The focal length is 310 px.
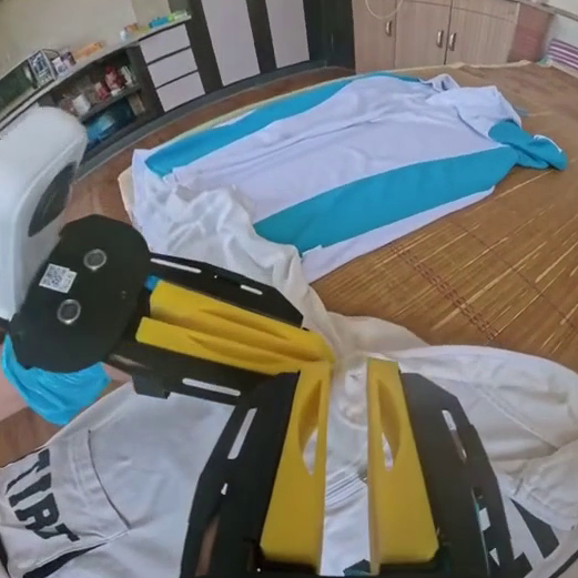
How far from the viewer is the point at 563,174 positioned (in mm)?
482

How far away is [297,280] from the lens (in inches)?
14.22

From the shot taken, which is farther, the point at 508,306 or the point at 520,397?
the point at 508,306

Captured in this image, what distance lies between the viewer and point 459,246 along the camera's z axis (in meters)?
0.38

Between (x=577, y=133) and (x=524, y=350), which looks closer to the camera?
(x=524, y=350)

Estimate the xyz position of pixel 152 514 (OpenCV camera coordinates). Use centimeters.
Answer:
(-14.9, 20.9, 24.3)

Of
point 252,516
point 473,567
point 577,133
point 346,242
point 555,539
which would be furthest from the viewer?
point 577,133

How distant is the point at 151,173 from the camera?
0.67m

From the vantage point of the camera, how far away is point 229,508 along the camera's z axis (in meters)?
0.06

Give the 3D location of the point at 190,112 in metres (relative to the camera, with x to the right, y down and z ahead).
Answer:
(-0.978, -1.702, 2.776)

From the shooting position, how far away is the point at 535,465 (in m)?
0.19

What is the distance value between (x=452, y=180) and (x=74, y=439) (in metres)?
0.66

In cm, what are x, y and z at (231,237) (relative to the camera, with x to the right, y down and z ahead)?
(-7.2, -6.4, 39.3)

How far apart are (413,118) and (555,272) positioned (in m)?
0.49

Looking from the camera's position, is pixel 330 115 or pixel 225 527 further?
pixel 330 115

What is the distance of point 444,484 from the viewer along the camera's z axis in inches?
2.24

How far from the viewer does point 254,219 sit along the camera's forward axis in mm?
481

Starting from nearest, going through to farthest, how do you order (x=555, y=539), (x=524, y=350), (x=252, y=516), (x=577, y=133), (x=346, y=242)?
1. (x=252, y=516)
2. (x=555, y=539)
3. (x=524, y=350)
4. (x=346, y=242)
5. (x=577, y=133)

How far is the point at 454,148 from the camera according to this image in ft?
1.81

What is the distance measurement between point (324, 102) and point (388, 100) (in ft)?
0.53

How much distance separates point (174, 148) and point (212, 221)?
41.3cm

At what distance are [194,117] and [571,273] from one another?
3.14 metres
